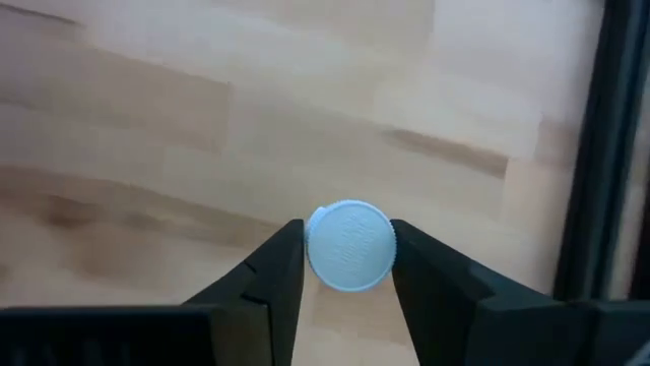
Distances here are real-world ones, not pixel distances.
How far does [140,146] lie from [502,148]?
0.227 metres

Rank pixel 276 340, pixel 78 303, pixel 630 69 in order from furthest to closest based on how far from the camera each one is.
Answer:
pixel 630 69, pixel 78 303, pixel 276 340

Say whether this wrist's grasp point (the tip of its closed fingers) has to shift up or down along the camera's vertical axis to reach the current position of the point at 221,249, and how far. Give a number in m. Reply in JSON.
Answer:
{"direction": "down", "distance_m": 0.022}

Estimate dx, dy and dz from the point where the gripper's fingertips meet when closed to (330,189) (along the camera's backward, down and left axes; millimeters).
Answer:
(-95, -14, 6)

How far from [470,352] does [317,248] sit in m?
0.048

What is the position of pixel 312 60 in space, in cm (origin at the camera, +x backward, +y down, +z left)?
(-20.7, -7.6, 0.6)

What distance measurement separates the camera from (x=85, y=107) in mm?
193

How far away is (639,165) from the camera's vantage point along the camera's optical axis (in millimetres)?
218

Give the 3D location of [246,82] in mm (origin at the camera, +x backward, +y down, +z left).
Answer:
(-202, -61, 47)

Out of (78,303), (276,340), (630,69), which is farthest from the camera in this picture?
(630,69)

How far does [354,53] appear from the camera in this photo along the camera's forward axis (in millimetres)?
210

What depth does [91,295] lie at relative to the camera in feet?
0.618

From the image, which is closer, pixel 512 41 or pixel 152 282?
pixel 152 282

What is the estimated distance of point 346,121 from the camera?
0.680 ft

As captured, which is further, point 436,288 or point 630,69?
point 630,69

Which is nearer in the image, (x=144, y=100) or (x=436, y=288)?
(x=436, y=288)

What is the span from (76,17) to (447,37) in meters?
0.231

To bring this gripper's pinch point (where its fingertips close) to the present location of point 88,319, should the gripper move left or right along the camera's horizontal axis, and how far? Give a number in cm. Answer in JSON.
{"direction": "left", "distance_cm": 3.5}

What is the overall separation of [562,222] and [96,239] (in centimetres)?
29.1

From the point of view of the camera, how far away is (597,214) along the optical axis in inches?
8.08

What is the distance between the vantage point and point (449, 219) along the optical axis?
0.688 feet

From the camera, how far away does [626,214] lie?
21.5 cm

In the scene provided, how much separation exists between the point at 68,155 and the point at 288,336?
188 millimetres

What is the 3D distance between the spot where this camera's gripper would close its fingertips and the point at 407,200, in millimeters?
108

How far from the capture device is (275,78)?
204 millimetres

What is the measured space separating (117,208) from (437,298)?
7.40 inches

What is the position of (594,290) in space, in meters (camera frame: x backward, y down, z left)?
(-0.200, 0.067, -0.167)
